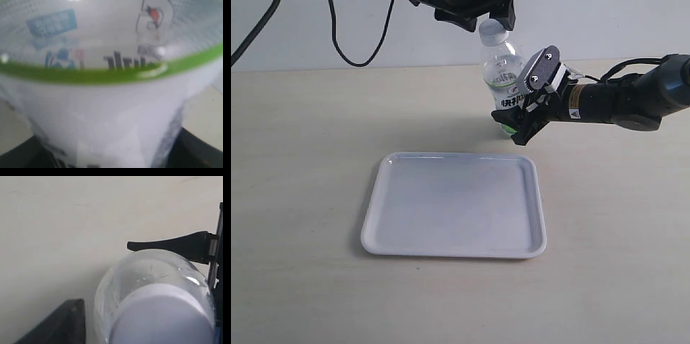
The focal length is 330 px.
[request] how far from the white bottle cap at (x=159, y=342) are the gripper tips right now
[reply] 0.7 cm.
